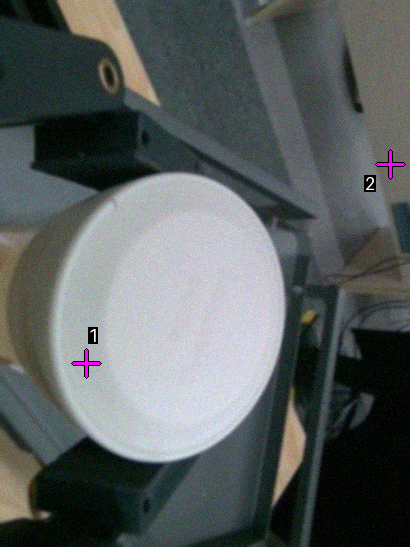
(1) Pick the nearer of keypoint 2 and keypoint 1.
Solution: Keypoint 1
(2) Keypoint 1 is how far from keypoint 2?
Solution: 172.5 cm
